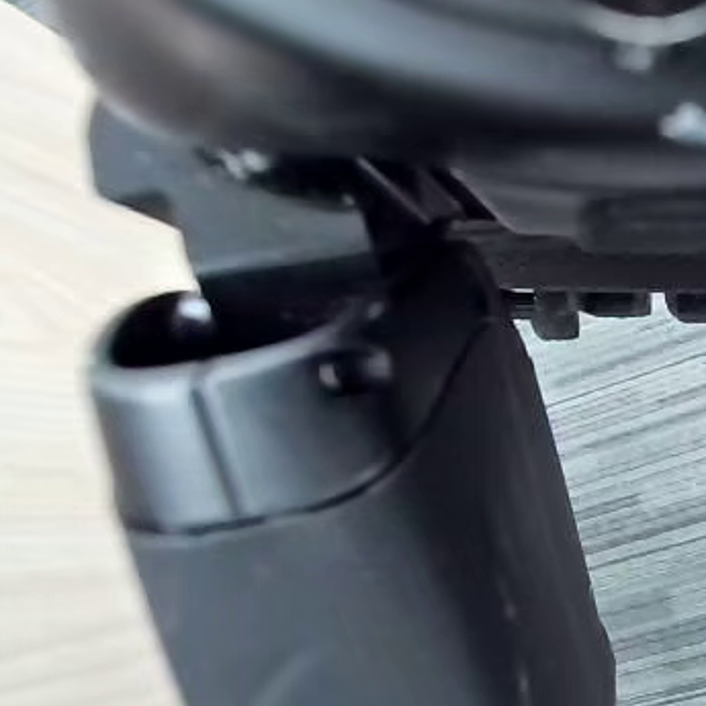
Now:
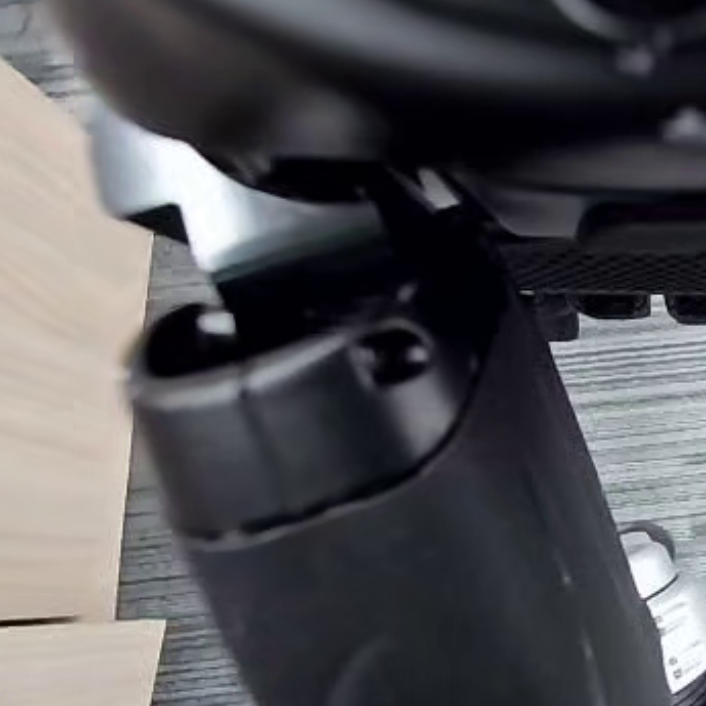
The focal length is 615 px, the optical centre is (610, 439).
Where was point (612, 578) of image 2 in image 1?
on the gripper
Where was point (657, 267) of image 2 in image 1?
on the gripper
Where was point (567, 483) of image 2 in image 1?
on the gripper
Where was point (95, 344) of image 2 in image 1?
hidden
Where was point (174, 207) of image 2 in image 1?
on the gripper
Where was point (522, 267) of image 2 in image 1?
on the gripper
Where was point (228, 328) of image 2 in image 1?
on the gripper
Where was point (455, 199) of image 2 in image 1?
on the gripper
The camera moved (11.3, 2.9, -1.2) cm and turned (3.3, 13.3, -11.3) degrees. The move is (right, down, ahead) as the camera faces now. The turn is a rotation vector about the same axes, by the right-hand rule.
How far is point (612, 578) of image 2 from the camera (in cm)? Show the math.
Match in image 1: it moves with the camera, so can't triangulate
Estimated depth: about 7.9 cm
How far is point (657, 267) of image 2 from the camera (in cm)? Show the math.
Match in image 1: it moves with the camera, so can't triangulate
Estimated depth: about 7.5 cm
